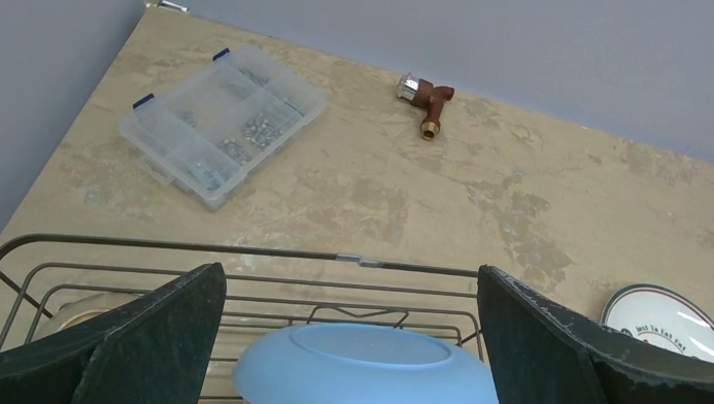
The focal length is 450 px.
Question: Measure how far the surface at 121,176 and the blue plate near 372,379 are from each other.
Options: 17.5 centimetres | 36.7 centimetres | 77.1 centimetres | 8.3 centimetres
Answer: 36.7 centimetres

Question: Ranking the surface at 680,17 and the surface at 438,389 by distance from the camera, which comes out farther?
Options: the surface at 680,17 | the surface at 438,389
Answer: the surface at 680,17

Question: How far is the blue plate near 372,379 from me, looking through this camera?
Options: 26.0 centimetres | 104.7 centimetres | 52.2 centimetres
Answer: 26.0 centimetres

